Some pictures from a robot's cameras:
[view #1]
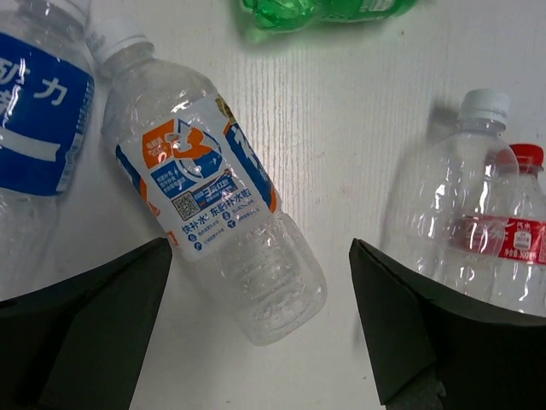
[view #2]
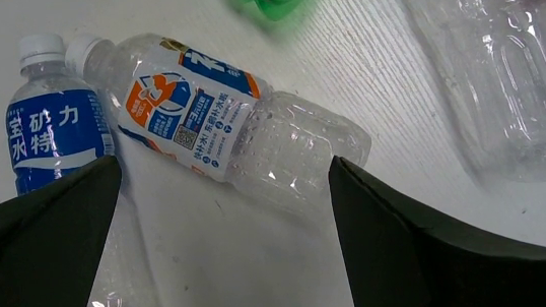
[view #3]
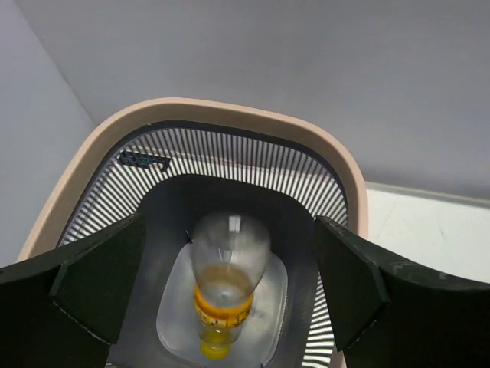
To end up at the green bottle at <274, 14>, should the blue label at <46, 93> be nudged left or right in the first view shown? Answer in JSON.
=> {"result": "right"}
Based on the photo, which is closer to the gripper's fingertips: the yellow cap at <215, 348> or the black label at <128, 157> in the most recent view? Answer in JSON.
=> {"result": "black label"}
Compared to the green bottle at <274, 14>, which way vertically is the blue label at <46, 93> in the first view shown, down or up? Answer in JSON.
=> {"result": "down"}
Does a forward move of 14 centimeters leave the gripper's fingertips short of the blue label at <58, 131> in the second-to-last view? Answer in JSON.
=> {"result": false}
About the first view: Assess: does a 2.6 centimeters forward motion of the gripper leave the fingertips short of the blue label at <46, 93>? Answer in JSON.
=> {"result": true}
